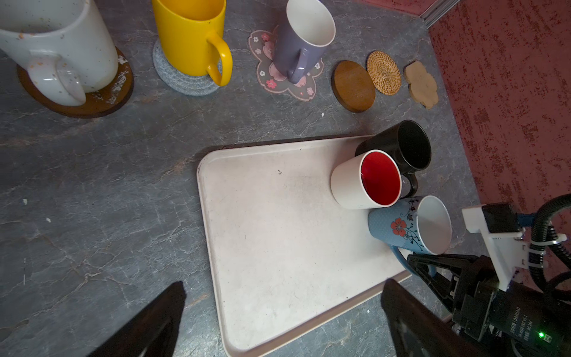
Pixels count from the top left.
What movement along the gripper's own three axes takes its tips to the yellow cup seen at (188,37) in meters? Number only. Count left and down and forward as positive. [0.112, -0.119, 0.219]
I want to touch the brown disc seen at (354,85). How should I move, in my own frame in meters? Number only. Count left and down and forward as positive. [-0.153, -0.058, 0.406]
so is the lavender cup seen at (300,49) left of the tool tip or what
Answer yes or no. no
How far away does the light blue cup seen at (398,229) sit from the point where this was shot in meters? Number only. 0.314
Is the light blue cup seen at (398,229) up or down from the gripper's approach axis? down
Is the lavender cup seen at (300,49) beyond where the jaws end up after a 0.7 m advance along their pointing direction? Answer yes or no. no
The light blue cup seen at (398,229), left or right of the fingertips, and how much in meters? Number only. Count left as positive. -0.181
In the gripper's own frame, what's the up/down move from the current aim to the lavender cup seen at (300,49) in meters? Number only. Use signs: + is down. -0.112
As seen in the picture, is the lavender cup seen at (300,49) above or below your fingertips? above
